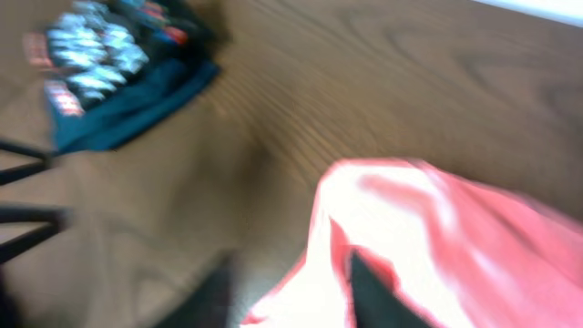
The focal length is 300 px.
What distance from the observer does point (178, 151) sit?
426 millimetres

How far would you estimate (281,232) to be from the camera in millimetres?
327

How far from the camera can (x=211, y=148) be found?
0.410m

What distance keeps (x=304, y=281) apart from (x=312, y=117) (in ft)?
0.649

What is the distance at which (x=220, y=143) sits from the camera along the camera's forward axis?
41.0cm

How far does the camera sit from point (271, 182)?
358 mm

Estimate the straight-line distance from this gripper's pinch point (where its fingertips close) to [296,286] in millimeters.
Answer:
219

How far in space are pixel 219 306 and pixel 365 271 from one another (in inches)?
1.44

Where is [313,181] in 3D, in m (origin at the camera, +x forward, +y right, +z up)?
(0.342, 0.029, -0.022)

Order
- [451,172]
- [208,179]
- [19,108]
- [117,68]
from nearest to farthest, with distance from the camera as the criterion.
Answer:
[451,172] < [208,179] < [117,68] < [19,108]

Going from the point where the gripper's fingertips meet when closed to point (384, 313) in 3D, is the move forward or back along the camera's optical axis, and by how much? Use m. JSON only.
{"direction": "back", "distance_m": 0.038}

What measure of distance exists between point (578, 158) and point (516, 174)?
0.054 m

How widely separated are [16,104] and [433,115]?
79.0cm

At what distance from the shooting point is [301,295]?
0.289m

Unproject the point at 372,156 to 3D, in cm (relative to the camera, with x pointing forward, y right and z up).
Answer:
(33.5, 9.4, 0.7)

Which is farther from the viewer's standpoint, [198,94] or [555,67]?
[198,94]

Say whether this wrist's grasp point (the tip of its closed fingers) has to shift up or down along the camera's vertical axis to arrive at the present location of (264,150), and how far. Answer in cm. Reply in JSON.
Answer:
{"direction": "up", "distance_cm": 5.0}

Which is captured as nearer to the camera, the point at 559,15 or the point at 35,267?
the point at 559,15

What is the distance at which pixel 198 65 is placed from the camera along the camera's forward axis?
0.473 metres

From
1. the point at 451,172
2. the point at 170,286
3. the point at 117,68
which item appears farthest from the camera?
the point at 117,68

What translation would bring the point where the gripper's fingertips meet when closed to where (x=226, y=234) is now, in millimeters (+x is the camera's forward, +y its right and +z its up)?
(252, -73, -49)

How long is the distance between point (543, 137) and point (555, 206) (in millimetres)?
71

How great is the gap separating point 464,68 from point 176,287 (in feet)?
1.384

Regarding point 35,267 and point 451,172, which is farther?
point 35,267

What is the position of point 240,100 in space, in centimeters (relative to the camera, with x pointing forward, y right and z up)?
(43.4, -7.0, 9.1)

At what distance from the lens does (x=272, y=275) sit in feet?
1.016

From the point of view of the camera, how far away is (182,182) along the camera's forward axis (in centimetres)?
40.0
